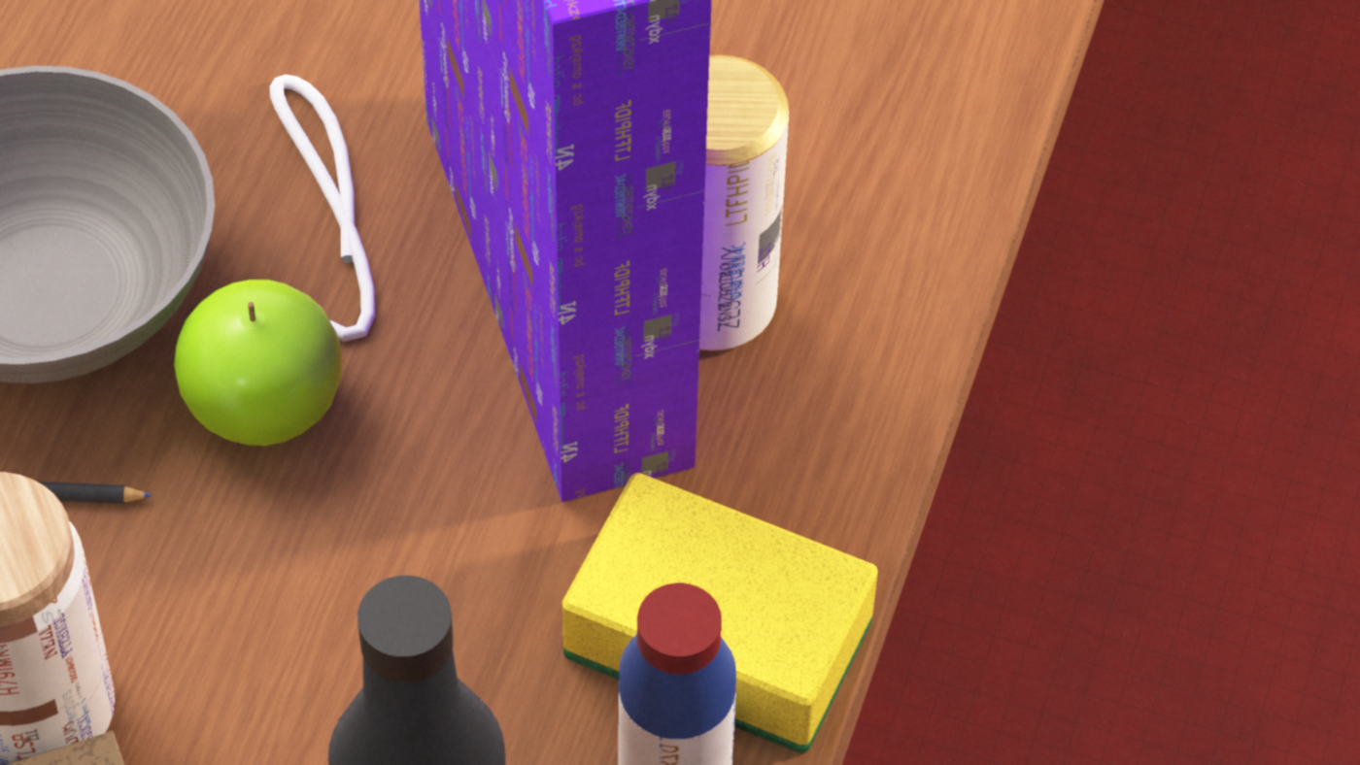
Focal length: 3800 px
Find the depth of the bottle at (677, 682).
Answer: about 4.4 ft
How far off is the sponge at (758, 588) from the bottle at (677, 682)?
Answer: about 0.3 ft
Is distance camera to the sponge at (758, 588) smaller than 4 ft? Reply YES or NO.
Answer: NO
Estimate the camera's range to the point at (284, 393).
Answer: about 4.8 ft
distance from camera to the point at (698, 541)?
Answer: about 4.8 ft
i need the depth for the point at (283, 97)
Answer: about 5.3 ft
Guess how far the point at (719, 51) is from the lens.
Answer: about 5.4 ft
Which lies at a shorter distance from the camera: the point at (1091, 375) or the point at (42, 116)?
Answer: the point at (42, 116)
